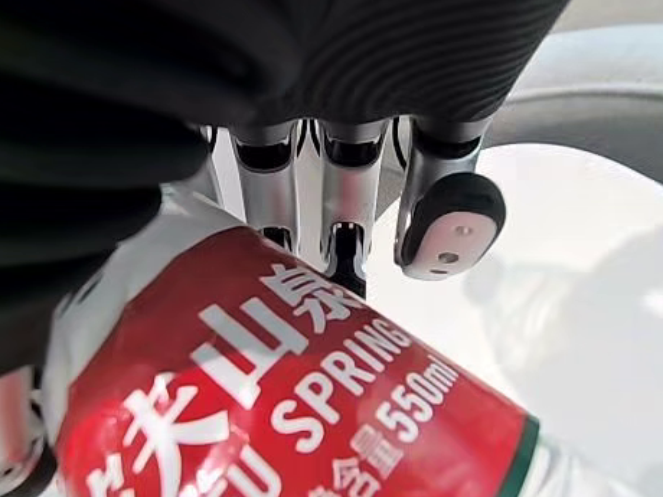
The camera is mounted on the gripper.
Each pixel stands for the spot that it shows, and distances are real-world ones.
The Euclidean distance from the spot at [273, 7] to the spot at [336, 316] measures 5.8 centimetres.
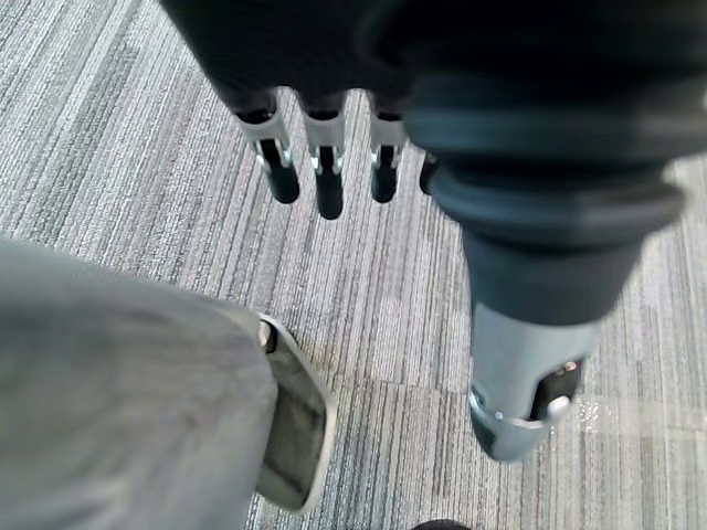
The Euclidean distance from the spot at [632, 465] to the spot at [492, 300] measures 61.0 centimetres.
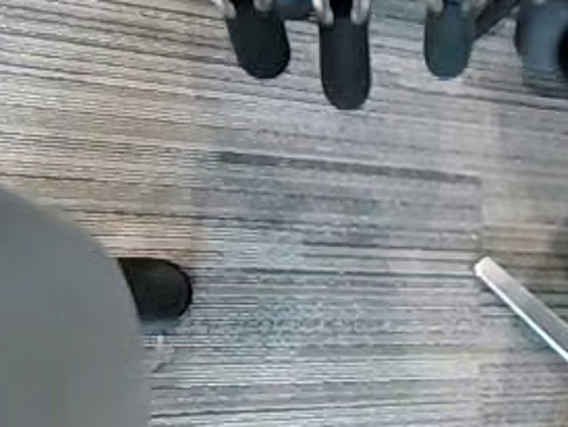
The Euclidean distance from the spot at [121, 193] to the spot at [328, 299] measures 20.4 centimetres.
